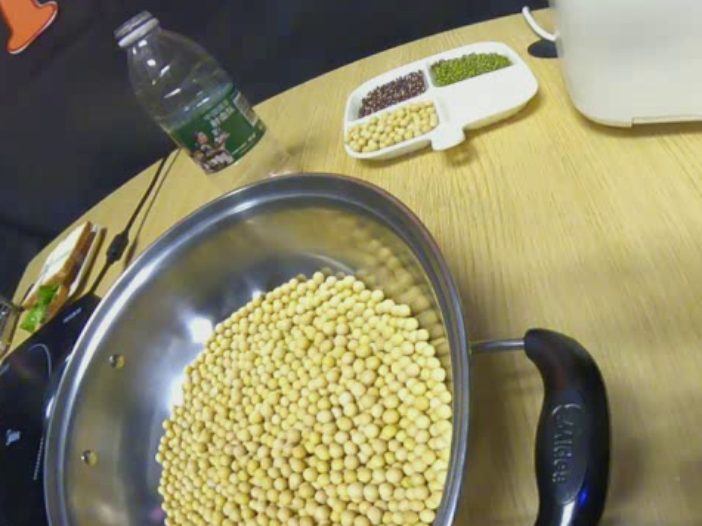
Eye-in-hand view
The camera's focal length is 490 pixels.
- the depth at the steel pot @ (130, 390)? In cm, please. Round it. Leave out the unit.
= 29
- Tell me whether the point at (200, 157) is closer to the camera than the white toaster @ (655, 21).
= no
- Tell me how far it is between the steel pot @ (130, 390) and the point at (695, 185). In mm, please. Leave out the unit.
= 367
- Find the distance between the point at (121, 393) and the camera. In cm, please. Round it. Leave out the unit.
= 28
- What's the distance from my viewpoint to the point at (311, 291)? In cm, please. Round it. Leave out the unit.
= 27
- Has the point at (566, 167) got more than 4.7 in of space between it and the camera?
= yes
